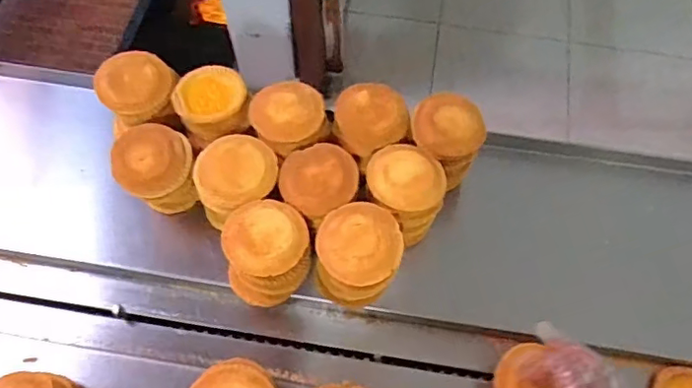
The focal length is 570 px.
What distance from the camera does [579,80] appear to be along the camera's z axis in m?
1.655

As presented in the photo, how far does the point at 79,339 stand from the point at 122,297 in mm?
54

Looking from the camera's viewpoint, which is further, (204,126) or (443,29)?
(443,29)

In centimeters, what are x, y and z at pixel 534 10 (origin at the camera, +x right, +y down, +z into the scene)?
(55.1, -53.7, 166.4)

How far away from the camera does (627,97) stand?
5.362ft

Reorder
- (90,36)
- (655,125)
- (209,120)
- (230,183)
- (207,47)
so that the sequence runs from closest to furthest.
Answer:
(230,183) < (209,120) < (655,125) < (90,36) < (207,47)

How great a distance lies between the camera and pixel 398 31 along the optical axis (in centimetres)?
172.9

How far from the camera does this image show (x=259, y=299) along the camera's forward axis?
1.779 feet

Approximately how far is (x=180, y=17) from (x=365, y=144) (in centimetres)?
239.9

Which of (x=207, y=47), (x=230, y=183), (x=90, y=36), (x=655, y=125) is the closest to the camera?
(x=230, y=183)

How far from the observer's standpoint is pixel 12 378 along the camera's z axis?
0.454 metres

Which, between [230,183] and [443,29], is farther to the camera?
[443,29]

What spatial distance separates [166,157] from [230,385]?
21.7cm

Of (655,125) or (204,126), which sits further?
(655,125)

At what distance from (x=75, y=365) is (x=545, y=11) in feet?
5.197

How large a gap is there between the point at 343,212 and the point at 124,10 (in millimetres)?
2390

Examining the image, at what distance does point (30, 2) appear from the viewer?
230.0cm

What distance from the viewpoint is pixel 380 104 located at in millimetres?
546

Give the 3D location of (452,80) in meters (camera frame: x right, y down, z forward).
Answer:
(0.323, -0.343, 1.719)

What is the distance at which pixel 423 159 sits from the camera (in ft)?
1.702

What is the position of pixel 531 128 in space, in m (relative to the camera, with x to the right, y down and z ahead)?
(0.548, -0.193, 1.680)

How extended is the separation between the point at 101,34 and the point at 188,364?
7.533 ft

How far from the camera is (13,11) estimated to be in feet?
7.439
